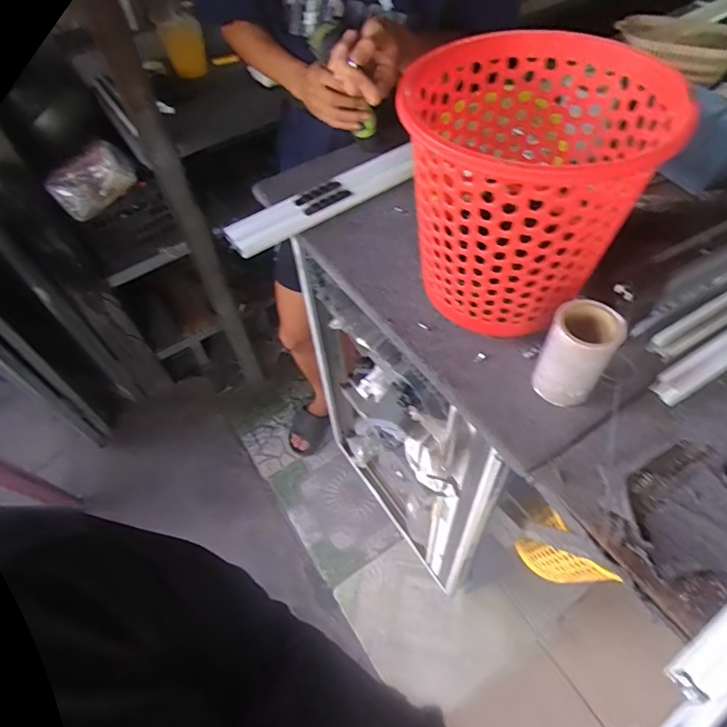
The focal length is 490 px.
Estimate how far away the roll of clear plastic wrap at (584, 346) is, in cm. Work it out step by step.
Edges: (605, 304), (543, 399)
Physical span ≈ 11.8 cm
Span in the image = √((605 - 543)² + (399 - 304)²) = 113 px
Distance = focal length · physical span / span in the image = 490 · 11.8 / 113 = 51.2 cm
